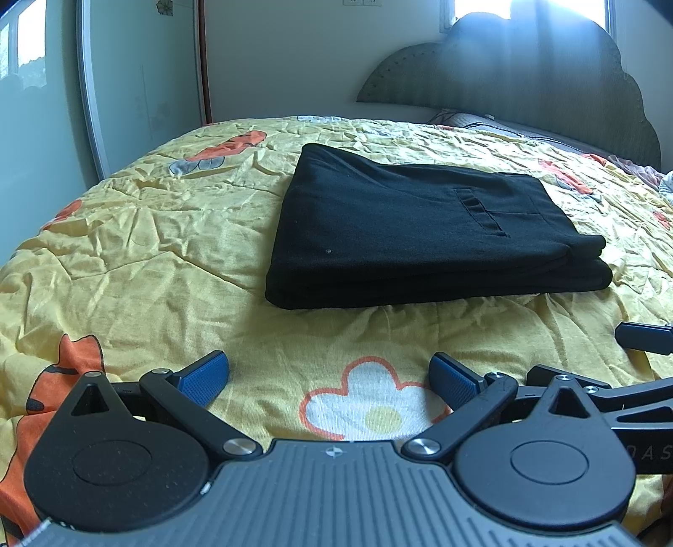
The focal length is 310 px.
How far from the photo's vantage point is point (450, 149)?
18.90 inches

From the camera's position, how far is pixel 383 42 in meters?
1.081

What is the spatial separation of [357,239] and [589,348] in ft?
0.557

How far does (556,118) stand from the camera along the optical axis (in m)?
1.131

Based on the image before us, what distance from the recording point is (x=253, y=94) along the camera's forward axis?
126.7cm

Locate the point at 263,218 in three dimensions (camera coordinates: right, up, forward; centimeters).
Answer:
(-6.0, 5.5, 26.1)

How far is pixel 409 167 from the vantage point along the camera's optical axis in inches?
12.02

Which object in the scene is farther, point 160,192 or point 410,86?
point 410,86

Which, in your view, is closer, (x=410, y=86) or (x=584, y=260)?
(x=584, y=260)

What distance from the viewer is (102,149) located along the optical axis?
66.7 cm

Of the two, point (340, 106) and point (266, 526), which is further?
point (340, 106)

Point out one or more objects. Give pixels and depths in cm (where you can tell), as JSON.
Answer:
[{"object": "crumpled yellow quilted bedspread", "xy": [139, 252], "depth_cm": 22.0}, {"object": "pale glass sliding door", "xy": [134, 84]}, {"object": "dark scalloped padded headboard", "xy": [525, 88], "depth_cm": 108.1}, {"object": "black pants", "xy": [416, 227], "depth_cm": 20.4}]

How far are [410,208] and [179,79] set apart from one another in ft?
4.360

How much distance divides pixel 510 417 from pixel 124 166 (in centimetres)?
110.6

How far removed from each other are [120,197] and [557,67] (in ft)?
5.883

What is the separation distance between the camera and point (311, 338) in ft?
0.531

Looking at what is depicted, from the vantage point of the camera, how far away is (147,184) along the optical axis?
13.28 inches

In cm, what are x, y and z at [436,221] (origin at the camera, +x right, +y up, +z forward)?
(7.5, 4.5, 21.7)
